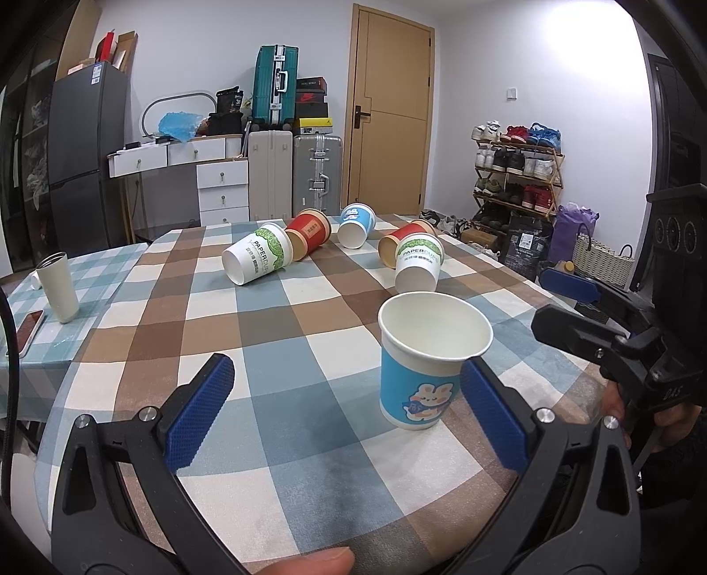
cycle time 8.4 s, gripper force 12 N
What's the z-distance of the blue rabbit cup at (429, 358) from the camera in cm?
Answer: 13.2
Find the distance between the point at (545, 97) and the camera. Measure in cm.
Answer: 128.8
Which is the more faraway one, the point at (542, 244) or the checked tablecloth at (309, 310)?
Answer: point at (542, 244)
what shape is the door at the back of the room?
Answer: a tall rectangle
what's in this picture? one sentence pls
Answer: A gripper is held around an upright paper cup on a checked tablecloth, with more paper cups lying on their sides behind it and suitcases, a door and a shoe rack in the background.
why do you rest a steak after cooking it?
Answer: Resting lets the juices settle so less runs out when you cut it.
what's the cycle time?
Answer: The cycle time is 8.4 s.
